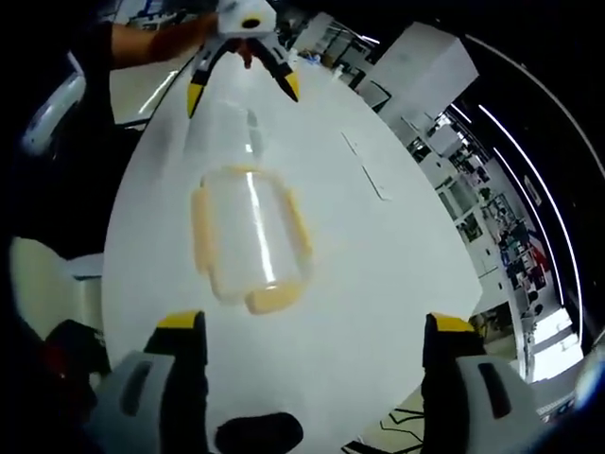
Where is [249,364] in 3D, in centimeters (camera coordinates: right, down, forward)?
(-7.2, 15.3, 18.0)

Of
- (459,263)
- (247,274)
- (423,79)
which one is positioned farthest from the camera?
(423,79)

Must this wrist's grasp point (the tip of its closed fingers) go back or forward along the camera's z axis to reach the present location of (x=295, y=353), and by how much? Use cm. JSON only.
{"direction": "forward", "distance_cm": 8.5}

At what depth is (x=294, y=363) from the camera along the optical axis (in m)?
0.204

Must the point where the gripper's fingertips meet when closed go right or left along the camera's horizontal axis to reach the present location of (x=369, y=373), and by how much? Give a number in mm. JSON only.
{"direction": "right", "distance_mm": 75}

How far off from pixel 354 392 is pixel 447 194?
2365mm

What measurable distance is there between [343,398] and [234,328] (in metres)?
0.178

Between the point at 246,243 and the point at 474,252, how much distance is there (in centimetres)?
226.6

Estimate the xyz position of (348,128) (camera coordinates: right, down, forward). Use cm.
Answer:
(13.9, -39.5, 69.5)

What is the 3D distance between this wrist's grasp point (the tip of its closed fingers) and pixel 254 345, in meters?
0.130

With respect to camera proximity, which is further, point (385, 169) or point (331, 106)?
point (331, 106)

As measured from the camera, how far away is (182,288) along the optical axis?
0.187 metres

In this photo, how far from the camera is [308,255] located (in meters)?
0.294

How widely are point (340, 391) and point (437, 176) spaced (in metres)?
2.447

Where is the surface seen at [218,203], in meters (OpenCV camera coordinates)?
(-0.135, -0.038, 0.264)

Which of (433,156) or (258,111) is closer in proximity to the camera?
(258,111)

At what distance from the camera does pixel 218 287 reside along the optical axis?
0.687 feet

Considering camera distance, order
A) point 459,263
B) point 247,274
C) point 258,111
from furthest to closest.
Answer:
point 459,263 → point 258,111 → point 247,274

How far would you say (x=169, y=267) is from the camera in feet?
0.623

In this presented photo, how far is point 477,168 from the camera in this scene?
4.179m

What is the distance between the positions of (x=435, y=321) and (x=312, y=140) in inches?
19.97

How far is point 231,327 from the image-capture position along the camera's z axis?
0.194 meters

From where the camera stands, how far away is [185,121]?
0.315 metres

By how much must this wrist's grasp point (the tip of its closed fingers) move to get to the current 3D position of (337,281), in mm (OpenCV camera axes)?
(27, 25, 174)

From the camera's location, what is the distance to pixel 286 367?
19.7cm

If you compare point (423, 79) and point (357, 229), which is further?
point (423, 79)

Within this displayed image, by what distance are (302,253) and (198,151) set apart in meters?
0.259
